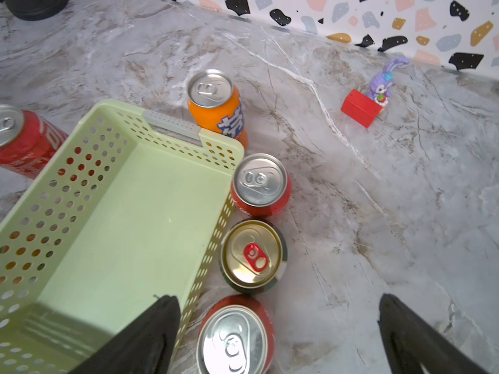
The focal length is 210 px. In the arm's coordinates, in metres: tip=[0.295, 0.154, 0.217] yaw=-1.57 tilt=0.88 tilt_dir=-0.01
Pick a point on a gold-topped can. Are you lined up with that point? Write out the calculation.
Gold-topped can: pixel (251, 254)
Going straight down, the gripper lands at: (278, 292)
Offset right in the image ≈ -0.025 m
Offset up in the image ≈ 0.032 m
Image right, in the arm's axes = (cos(yaw), sin(yaw)) = (cos(-1.57), sin(-1.57)) = (0.001, -1.000)
Image up, in the arm's axes = (-sin(yaw), cos(yaw)) = (1.000, 0.001)
Move = offset right × image right + offset up × image up = -0.025 × (0.001, -1.000) + 0.032 × (1.000, 0.001) = (0.032, 0.025) m
New position = tip + move = (0.295, 0.154) + (0.032, 0.025) = (0.327, 0.179) m
Distance to move = √(0.032² + 0.025²) = 0.041 m
Lined up (within 0.02 m)? 0.041 ≥ 0.02, so no
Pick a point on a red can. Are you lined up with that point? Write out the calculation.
Red can: pixel (236, 337)
Going straight down, the gripper lands at: (278, 292)
Offset right in the image ≈ -0.034 m
Offset up in the image ≈ -0.026 m
Image right, in the arm's axes = (cos(yaw), sin(yaw)) = (cos(-1.57), sin(-1.57)) = (0.001, -1.000)
Image up, in the arm's axes = (-sin(yaw), cos(yaw)) = (1.000, 0.001)
Move = offset right × image right + offset up × image up = -0.034 × (0.001, -1.000) + (-0.026) × (1.000, 0.001) = (-0.026, 0.034) m
New position = tip + move = (0.295, 0.154) + (-0.026, 0.034) = (0.269, 0.188) m
Distance to move = √((-0.026)² + 0.034²) = 0.043 m
Lined up (within 0.02 m)? 0.043 ≥ 0.02, so no
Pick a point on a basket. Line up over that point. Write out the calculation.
Basket: pixel (139, 211)
Going straight down, the gripper lands at: (278, 292)
Offset right in the image ≈ -0.203 m
Offset up in the image ≈ 0.099 m
Image right, in the arm's axes = (cos(yaw), sin(yaw)) = (cos(-1.57), sin(-1.57)) = (0.001, -1.000)
Image up, in the arm's axes = (-sin(yaw), cos(yaw)) = (1.000, 0.001)
Move = offset right × image right + offset up × image up = -0.203 × (0.001, -1.000) + 0.099 × (1.000, 0.001) = (0.099, 0.203) m
New position = tip + move = (0.295, 0.154) + (0.099, 0.203) = (0.394, 0.357) m
Distance to move = √(0.099² + 0.203²) = 0.226 m
Lined up before moving (within 0.02 m)? 0.226 ≥ 0.02, so no
